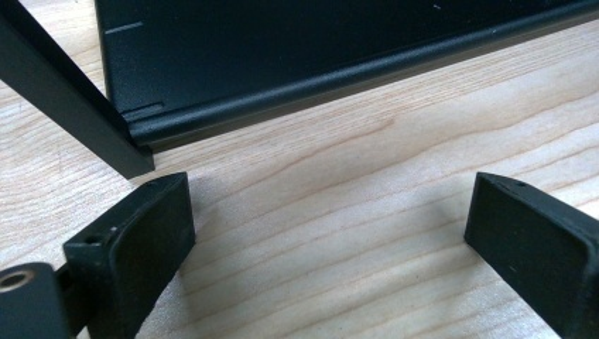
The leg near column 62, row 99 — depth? About 8.4 cm.
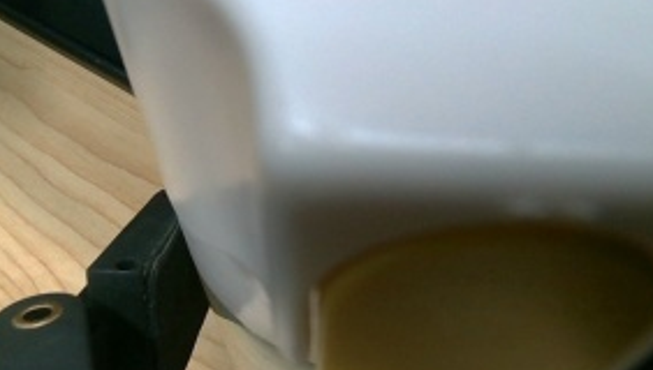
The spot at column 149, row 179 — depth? About 18.8 cm.
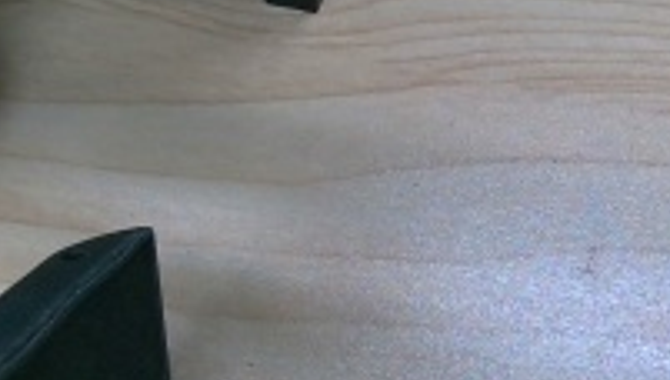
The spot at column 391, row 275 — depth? About 13.5 cm.
